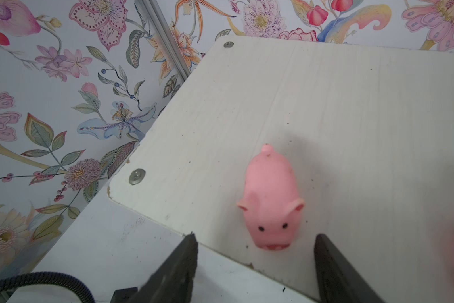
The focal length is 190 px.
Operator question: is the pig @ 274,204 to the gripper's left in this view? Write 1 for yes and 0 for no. 0
